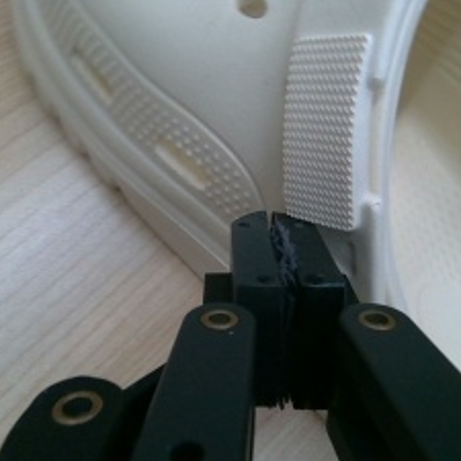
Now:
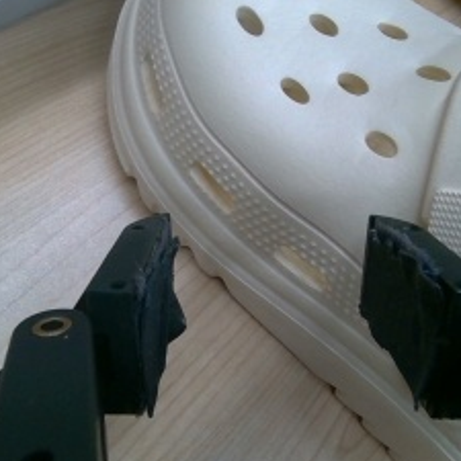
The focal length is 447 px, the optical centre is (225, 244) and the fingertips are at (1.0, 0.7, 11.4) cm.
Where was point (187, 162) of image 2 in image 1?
[68, 47]
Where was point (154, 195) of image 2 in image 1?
[48, 93]
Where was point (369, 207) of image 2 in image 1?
[236, 79]
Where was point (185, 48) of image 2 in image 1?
out of view
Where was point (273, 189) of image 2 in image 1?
[142, 65]
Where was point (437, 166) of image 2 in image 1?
[300, 18]
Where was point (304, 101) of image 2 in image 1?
out of view
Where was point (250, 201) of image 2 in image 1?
[125, 84]
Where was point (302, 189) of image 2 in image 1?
[169, 62]
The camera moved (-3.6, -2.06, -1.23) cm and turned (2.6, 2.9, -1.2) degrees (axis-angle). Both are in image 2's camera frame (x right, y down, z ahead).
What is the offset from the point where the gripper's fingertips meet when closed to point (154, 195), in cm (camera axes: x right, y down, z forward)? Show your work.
In image 1: (48, 93)
Lens distortion: small
Without the rotation = (48, 93) rotated by (-2.6, -2.9, 1.2) degrees = (27, 108)
Shift in x = 27 - 154 = -127 px
Pixels from centre = 27 - 225 = -198 px
Depth = (focal length × move right - pixels from centre × move ahead) / shift = (447 × (-3.6) - (-198) × (-1.23)) / (-127) = (-1609.2 - 243.54) / (-127) = -1852.74 / (-127) = 14.6 cm
Right of the camera = (x - centre x) × depth / focal length = (154 - 225) × 14.6 / 447 = -2.3 cm
Down from the camera = (y - centre y) × depth / focal length = (195 - 244) × 14.6 / 447 = -1.6 cm
From the fingertips = (right, down, depth) - fingertips = (-2.3, -1.6, 14.6) - (1.0, 0.7, 11.4) = (-3.3, -2.3, 3.2) cm
Would closing now pinch that exact spot? no
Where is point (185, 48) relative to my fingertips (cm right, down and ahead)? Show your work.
In image 1: out of view, so can't triangulate
Depth by eye ≈ 12.6 cm
Right of the camera = (x - centre x) × depth / focal length = (185 - 225) × 12.6 / 447 = -1.1 cm
Down from the camera = (y - centre y) × depth / focal length = (48 - 244) × 12.6 / 447 = -5.5 cm
From the fingertips = (right, down, depth) - fingertips = (-1.1, -5.5, 12.6) - (1.0, 0.7, 11.4) = (-2.1, -6.2, 1.2) cm
Would closing now pinch that exact spot? no
